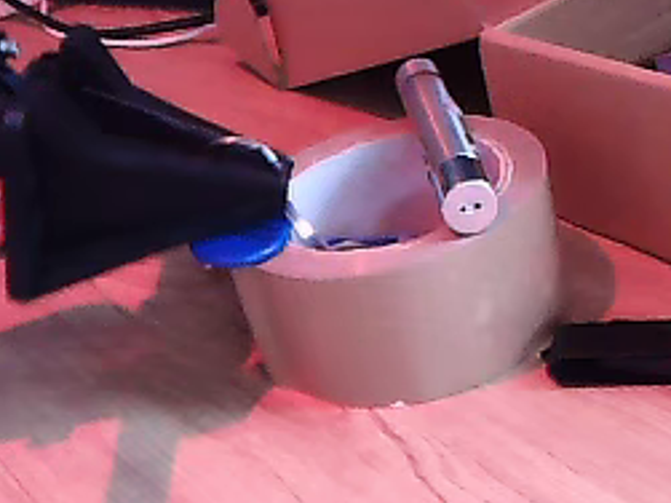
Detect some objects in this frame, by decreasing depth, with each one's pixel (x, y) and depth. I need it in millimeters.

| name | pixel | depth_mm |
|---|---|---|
| beige tape roll | [431, 314] | 358 |
| silver cylindrical tube | [469, 199] | 356 |

